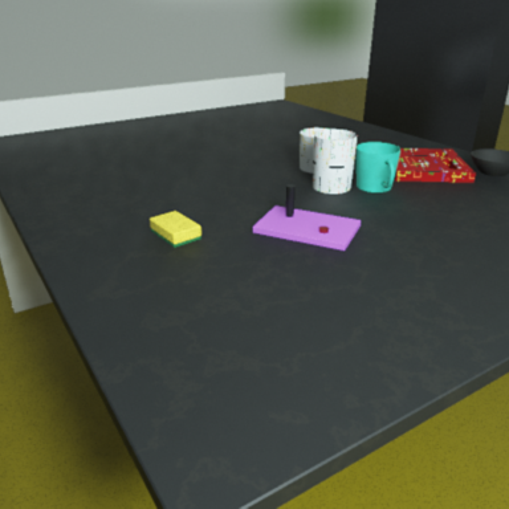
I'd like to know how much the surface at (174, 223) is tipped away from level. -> 1 degree
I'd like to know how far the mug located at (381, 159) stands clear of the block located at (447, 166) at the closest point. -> 0.030 m
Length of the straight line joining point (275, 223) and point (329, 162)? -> 0.239 m
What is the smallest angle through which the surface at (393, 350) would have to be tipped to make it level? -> 0 degrees
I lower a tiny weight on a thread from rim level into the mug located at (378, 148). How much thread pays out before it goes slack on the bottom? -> 0.088 m
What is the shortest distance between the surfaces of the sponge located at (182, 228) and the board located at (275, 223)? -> 0.102 m
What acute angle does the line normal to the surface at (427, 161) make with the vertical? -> 1 degree
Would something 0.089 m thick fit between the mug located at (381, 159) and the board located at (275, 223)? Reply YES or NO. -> YES
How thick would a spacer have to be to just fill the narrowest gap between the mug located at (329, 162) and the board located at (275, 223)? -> 0.147 m
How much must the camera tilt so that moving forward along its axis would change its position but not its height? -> 28 degrees
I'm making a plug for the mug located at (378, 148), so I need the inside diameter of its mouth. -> 0.095 m
